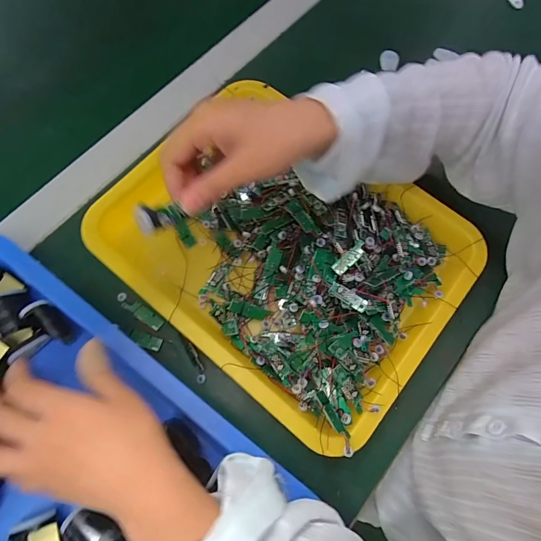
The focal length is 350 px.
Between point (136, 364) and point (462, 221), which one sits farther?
point (462, 221)

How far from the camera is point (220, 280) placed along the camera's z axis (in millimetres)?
350

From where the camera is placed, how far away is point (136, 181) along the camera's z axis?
1.094 ft

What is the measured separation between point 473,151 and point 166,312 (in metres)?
0.307

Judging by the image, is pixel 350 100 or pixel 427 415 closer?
pixel 350 100

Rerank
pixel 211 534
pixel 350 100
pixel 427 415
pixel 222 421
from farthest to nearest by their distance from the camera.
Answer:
pixel 427 415 → pixel 222 421 → pixel 350 100 → pixel 211 534

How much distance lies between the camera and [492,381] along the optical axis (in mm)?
268

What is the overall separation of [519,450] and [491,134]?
9.21 inches

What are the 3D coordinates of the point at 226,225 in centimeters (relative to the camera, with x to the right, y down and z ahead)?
(-4.7, -4.8, 36.7)

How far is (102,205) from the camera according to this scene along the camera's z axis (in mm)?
330

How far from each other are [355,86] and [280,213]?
0.141 meters

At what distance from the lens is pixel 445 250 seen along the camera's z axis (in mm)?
355

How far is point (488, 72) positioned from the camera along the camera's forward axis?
274 millimetres

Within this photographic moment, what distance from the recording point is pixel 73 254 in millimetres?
388

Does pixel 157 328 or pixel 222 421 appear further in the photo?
pixel 157 328

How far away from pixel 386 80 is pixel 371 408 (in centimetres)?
25.1

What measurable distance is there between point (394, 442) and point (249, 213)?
0.259m

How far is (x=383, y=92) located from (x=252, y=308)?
20.7 cm

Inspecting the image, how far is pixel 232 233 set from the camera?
1.196ft

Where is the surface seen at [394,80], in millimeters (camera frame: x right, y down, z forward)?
(88, -135, 248)

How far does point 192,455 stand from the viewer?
0.973 feet

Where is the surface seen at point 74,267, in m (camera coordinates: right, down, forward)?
(-0.217, -0.004, 0.387)

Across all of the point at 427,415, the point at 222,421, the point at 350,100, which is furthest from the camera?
the point at 427,415
